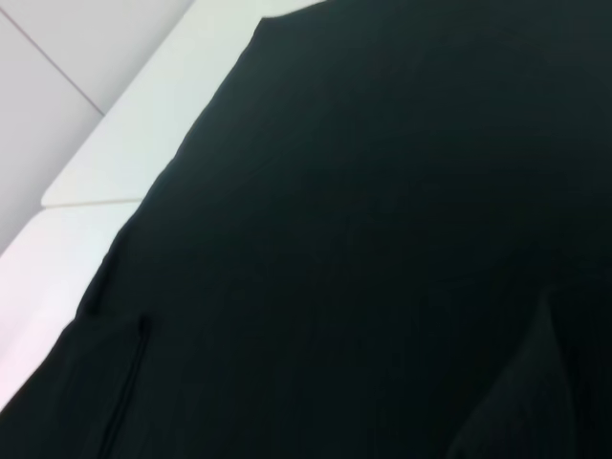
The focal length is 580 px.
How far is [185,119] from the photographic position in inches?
26.58

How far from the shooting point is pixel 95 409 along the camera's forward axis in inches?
16.20

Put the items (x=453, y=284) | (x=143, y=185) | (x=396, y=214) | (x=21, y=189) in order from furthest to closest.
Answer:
(x=21, y=189), (x=143, y=185), (x=396, y=214), (x=453, y=284)

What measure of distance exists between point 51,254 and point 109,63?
363 millimetres

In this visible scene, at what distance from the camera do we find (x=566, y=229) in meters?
0.308

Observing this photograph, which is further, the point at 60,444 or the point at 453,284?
the point at 60,444

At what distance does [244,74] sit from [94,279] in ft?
0.932

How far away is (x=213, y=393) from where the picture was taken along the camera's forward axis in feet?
1.195

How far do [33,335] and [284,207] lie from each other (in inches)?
10.76

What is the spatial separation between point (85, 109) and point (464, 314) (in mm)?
710

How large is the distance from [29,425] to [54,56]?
1.805 ft

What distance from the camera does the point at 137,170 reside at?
0.654 m

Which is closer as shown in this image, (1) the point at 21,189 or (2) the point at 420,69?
(2) the point at 420,69

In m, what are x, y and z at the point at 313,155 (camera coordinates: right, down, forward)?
(0.002, -0.063, 0.480)

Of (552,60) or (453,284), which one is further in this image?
(552,60)

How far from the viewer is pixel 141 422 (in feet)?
1.250

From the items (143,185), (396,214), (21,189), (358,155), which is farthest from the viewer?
(21,189)

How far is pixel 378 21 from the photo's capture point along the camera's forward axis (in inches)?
22.43

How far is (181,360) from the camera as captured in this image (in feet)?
1.311

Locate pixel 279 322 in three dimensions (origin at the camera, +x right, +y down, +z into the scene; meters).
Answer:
(-0.020, 0.059, 0.375)

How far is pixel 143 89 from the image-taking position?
81.9 cm

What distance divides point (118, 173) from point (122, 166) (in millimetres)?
10

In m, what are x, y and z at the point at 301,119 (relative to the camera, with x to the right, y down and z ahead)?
(-0.009, -0.103, 0.528)
